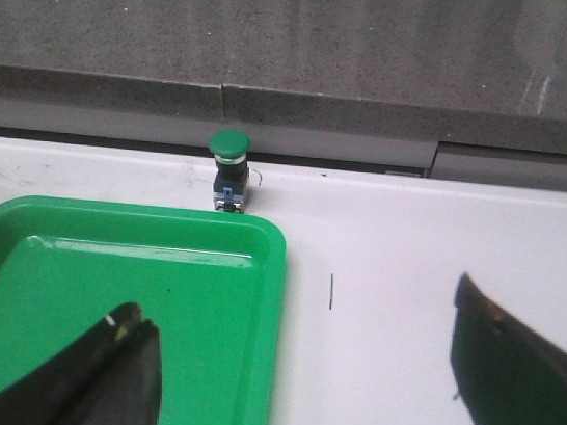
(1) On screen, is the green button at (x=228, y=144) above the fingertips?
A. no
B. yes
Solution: B.
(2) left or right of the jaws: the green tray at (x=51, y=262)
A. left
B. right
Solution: A.
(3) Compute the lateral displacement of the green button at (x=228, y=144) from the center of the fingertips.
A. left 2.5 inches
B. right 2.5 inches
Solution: A.
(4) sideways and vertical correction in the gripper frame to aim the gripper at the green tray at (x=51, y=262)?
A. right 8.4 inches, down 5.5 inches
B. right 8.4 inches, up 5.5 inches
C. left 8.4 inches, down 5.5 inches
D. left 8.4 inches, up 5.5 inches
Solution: C.
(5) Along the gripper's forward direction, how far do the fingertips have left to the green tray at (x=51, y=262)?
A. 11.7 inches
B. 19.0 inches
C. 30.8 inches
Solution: A.
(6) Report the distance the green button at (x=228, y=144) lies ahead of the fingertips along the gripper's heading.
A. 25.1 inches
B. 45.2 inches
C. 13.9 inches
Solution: C.
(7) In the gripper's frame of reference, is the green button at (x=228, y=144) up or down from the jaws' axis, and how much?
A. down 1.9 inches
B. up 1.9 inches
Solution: A.
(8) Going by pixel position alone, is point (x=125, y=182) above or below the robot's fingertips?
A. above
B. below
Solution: A.
